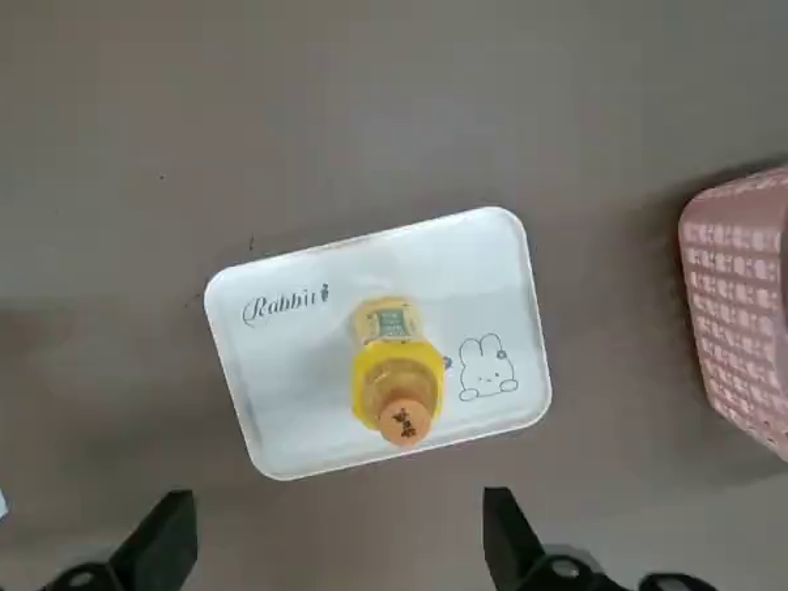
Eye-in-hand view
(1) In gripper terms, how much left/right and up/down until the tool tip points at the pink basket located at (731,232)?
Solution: 283 mm right / 92 mm up
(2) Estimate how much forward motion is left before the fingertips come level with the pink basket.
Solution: 242 mm
